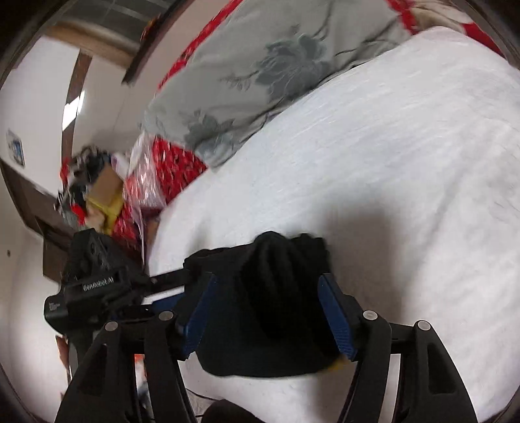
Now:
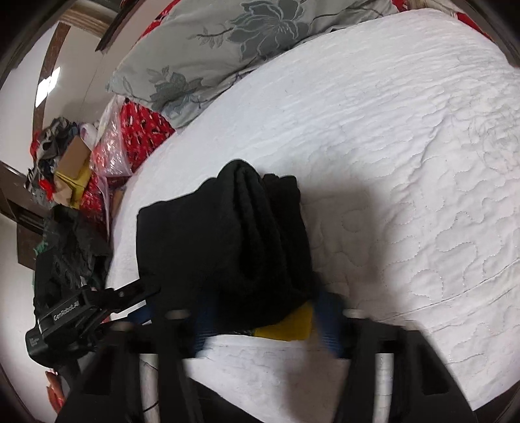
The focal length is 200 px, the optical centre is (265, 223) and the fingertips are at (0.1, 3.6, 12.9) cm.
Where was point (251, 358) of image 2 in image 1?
[289, 385]
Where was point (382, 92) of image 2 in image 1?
[405, 147]
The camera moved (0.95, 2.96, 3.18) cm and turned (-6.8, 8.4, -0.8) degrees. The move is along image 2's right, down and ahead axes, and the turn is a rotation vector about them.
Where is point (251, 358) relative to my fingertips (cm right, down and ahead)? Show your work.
Match in image 1: (289, 385)
Lens distortion: too large to triangulate
Depth by eye ≈ 15.2 cm
Right of the camera ≈ -1.3 cm
Down from the camera ≈ 12.3 cm
Offset = (right, down, depth) - fingertips = (-1.3, 12.3, 15.2) - (0.1, 3.6, 12.9) = (-1.4, 8.7, 2.3) cm
Between the fingers? no
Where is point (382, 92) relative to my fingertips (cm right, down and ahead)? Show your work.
Match in image 1: (405, 147)
Lens distortion: too large to triangulate
Depth by eye ≈ 14.1 cm
Right of the camera ≈ 11.6 cm
Down from the camera ≈ -12.9 cm
Offset = (right, down, depth) - fingertips = (11.6, -12.9, 14.1) - (0.1, 3.6, 12.9) = (11.5, -16.5, 1.2) cm
Between the fingers? no
